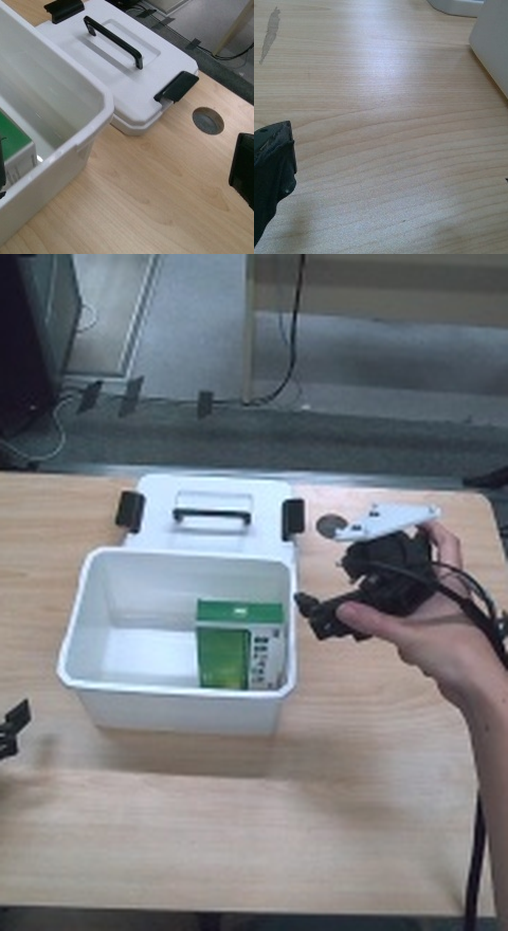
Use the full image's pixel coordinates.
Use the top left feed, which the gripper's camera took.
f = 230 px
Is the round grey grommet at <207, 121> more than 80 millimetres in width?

No.

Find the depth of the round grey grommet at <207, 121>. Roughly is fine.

About 348 millimetres from the camera.

